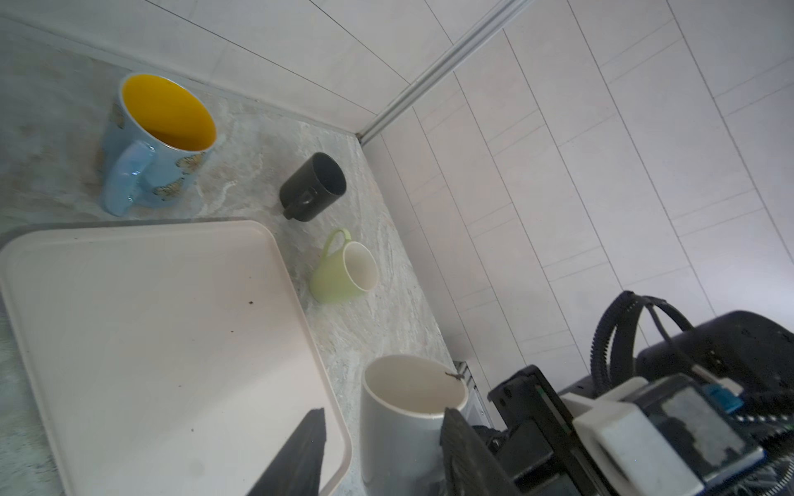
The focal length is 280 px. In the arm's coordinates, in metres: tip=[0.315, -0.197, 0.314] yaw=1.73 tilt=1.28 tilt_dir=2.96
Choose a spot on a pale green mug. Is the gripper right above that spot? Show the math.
Pale green mug: pixel (339, 275)
Going straight down, the gripper lands at: (131, 470)
Gap right in the image: about 0.141 m
Gap up in the image: about 0.236 m
Image right, in the arm's axes = (cos(yaw), sin(yaw)) = (cos(1.73), sin(1.73)) = (-0.159, 0.987)
Image up, in the arm's axes = (-sin(yaw), cos(yaw)) = (-0.987, -0.159)
Move = gap right * image right + gap up * image up = 0.141 * (-0.159, 0.987) + 0.236 * (-0.987, -0.159) = (-0.255, 0.102) m
Target = tip + move = (0.315, -0.197) + (-0.255, 0.102) = (0.060, -0.095) m
Length of the move = sqrt((-0.255)^2 + 0.102^2) = 0.275 m
Lined up (within 0.02 m)? 0.275 >= 0.02, so no
